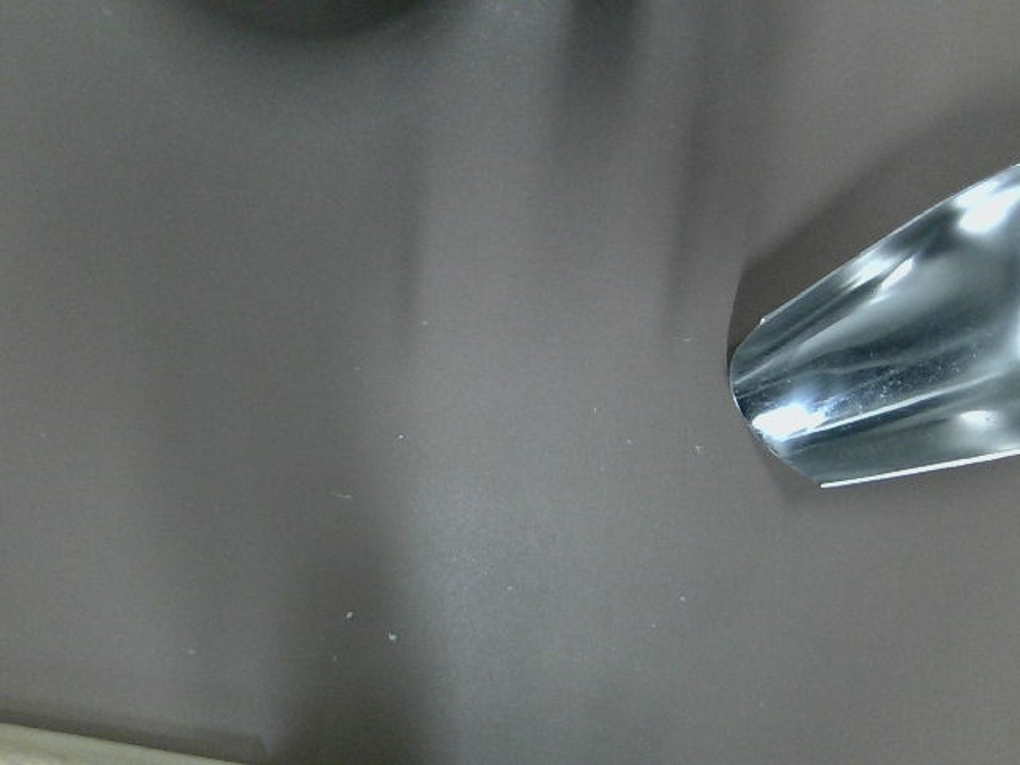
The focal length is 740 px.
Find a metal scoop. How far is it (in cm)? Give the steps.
Position in the image: (883, 375)
Edges: (870, 248), (909, 474)
Span in the image = √((909 − 870)² + (474 − 248)²) = 229 px
True span ≈ 8.6 cm
Distance = focal length × true span ÷ span in the image = 740 × 8.6 ÷ 229 = 27.8 cm
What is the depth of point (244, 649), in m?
0.300
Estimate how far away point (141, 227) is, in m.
0.267
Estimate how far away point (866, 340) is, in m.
0.261
